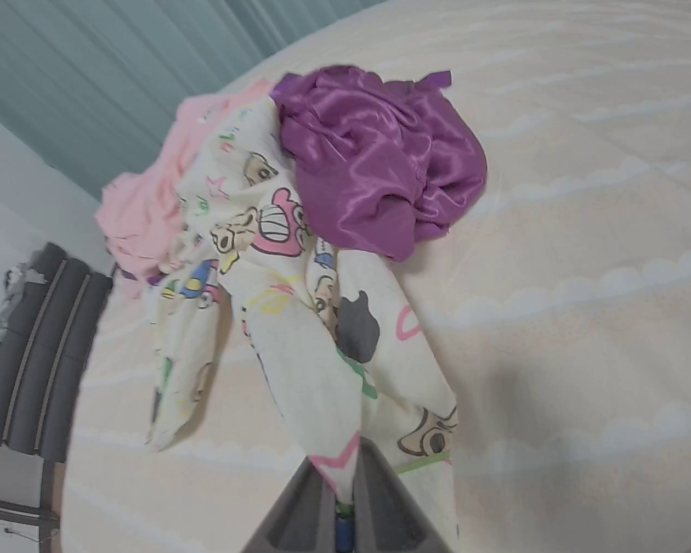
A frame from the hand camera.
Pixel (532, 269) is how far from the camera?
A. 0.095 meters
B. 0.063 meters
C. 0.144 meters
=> C. 0.144 meters
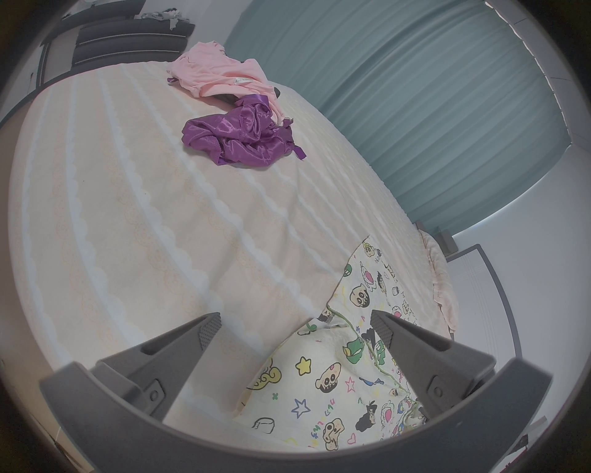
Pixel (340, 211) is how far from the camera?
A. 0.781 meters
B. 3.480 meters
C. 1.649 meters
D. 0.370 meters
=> D. 0.370 meters
